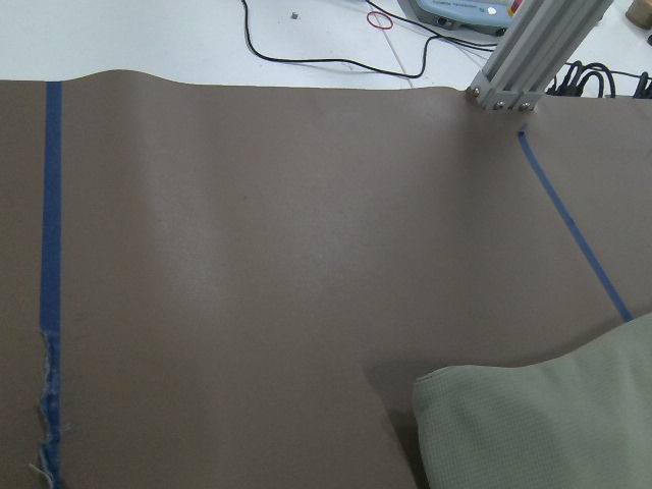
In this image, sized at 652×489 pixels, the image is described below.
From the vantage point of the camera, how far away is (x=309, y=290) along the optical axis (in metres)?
0.307

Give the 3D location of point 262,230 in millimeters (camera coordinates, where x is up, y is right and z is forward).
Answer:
(11, -44, 324)

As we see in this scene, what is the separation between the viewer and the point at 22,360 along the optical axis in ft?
0.795

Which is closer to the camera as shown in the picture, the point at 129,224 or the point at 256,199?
the point at 129,224

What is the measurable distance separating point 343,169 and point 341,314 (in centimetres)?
12.6

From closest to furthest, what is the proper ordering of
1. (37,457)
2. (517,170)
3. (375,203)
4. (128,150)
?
(37,457) < (128,150) < (375,203) < (517,170)

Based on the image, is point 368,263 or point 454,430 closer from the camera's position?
point 454,430

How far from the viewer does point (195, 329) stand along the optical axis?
27.4 cm

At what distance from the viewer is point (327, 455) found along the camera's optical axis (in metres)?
0.256

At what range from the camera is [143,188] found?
12.45 inches

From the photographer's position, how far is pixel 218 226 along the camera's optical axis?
316 millimetres

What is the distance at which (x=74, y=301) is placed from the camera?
10.44 inches

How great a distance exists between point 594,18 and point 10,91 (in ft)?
1.504

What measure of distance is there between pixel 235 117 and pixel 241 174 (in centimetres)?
5.8

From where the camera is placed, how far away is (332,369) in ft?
0.927

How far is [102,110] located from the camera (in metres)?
0.343

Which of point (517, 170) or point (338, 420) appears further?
point (517, 170)

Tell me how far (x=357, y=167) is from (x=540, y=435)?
228mm

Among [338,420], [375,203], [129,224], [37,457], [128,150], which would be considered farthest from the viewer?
[375,203]

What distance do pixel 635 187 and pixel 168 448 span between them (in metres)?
0.473

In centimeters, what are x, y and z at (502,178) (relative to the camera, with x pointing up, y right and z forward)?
(6.1, 15.6, 41.9)

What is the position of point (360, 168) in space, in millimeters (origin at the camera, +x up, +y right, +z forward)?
(63, 27, 380)

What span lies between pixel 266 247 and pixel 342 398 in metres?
0.110
